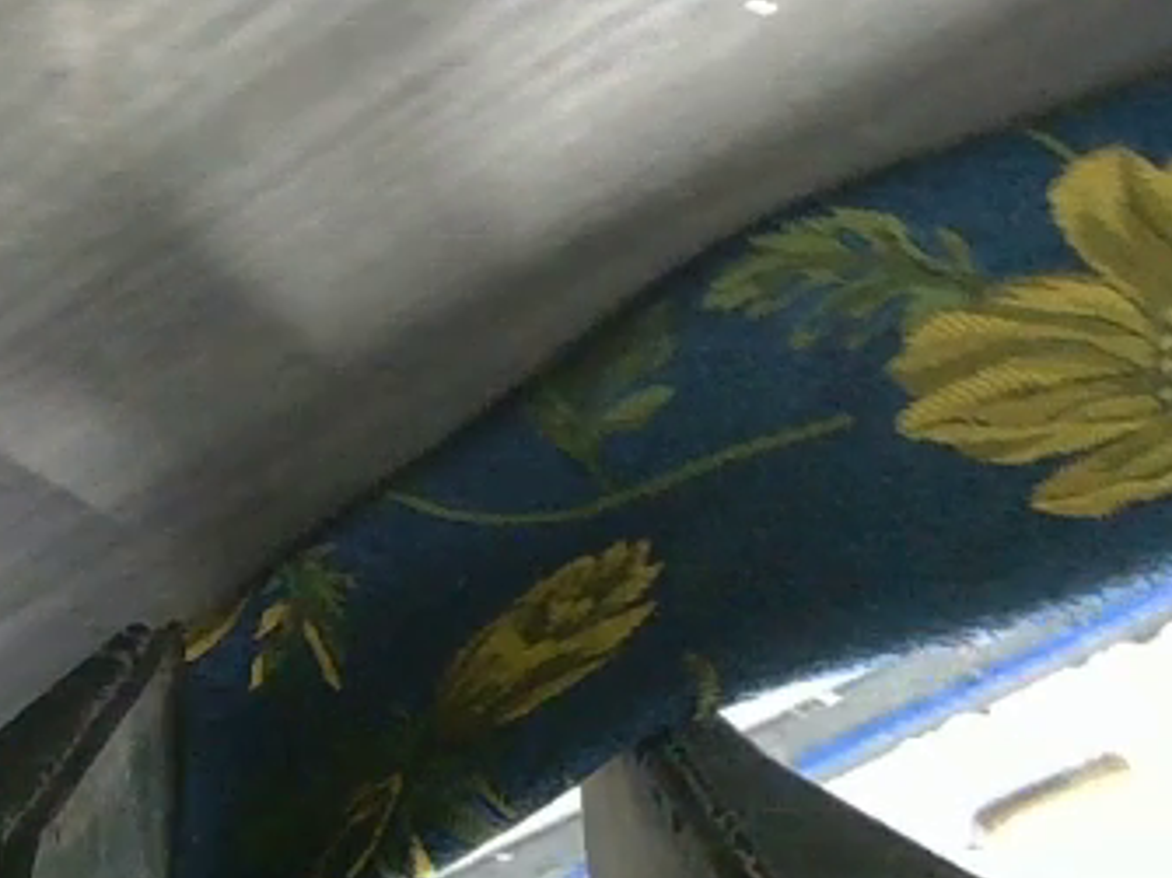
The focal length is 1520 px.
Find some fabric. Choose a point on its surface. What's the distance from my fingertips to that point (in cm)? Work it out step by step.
Where the fingertips would meet: at (376, 649), depth ≈ 14.9 cm
Fabric: at (1096, 351), depth ≈ 12.6 cm
Forward = object depth − fingertip depth = 12.6 − 14.9 = -2.3 cm
Right of the fingertips ≈ 6.0 cm
Down from the fingertips ≈ -2.8 cm
Straight-line distance = √(forward² + right² + down²) = √((-2.3)² + 6.0² + (-2.8)²) = 7.0 cm
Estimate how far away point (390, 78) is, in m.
0.100
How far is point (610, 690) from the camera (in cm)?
12.6
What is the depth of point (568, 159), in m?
0.117
